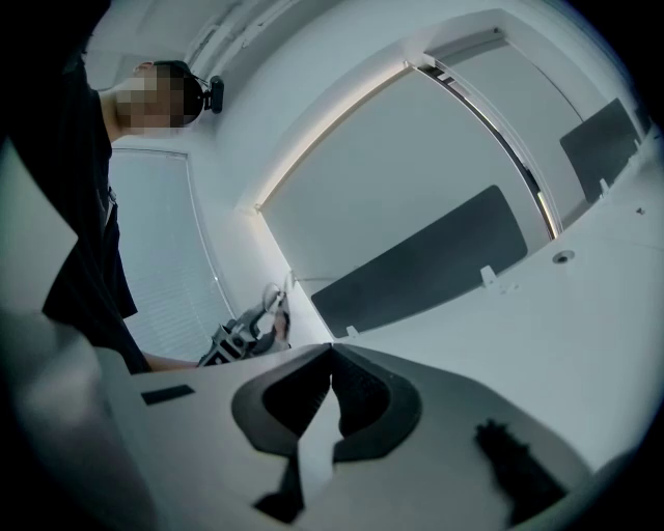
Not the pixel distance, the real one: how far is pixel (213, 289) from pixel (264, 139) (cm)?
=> 85.4 cm.
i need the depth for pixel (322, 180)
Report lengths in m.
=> 0.747 m.
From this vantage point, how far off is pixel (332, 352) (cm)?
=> 9.4 cm.
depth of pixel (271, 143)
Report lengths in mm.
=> 690 mm.
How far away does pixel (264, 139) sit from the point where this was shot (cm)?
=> 71.0 cm.
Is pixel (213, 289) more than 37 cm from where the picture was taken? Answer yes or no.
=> Yes.
